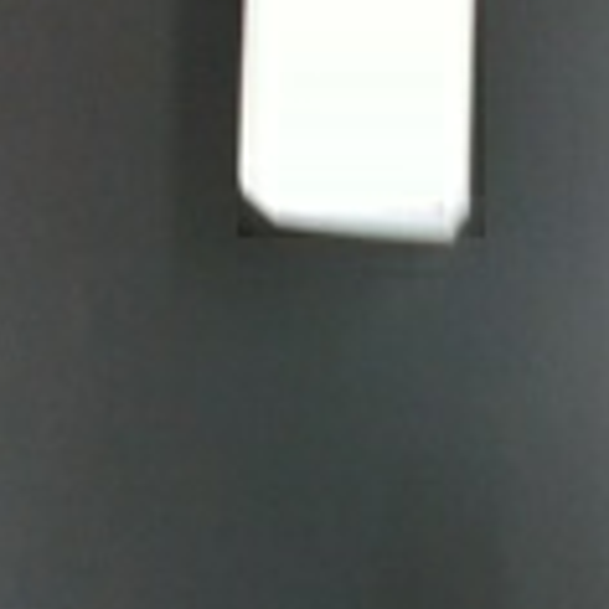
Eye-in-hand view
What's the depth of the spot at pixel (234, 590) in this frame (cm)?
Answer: 13.8
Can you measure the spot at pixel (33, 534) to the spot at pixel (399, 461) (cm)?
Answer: 6.2
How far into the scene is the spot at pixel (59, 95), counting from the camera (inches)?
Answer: 5.6
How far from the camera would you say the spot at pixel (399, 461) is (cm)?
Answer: 13.5
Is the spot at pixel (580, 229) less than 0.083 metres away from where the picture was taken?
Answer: No
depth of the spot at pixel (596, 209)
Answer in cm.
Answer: 13.2
